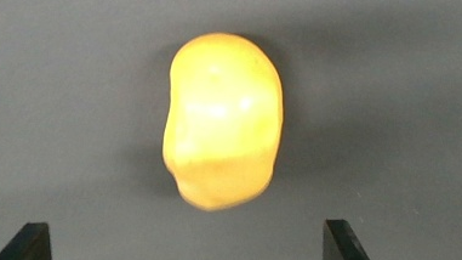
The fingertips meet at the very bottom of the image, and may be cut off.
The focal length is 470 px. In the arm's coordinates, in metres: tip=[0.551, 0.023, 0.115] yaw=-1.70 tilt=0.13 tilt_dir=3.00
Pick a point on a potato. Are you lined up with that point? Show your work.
Potato: pixel (223, 122)
Going straight down, the gripper lands at: (197, 168)
Error right in the picture ≈ 0.013 m
Error up in the picture ≈ 0.025 m
Picture right, in the arm's axes = (cos(yaw), sin(yaw)) = (cos(-1.70), sin(-1.70)) = (-0.129, -0.992)
Picture up, in the arm's axes = (-sin(yaw), cos(yaw)) = (0.992, -0.129)
Move = error right × picture right + error up × picture up = 0.013 × (-0.129, -0.992) + 0.025 × (0.992, -0.129) = (0.023, -0.016) m
Target = tip + move = (0.551, 0.023) + (0.023, -0.016) = (0.574, 0.007) m
Distance to move = √(0.023² + (-0.016)²) = 0.028 m
Lined up (within 0.02 m)? 0.028 ≥ 0.02, so no
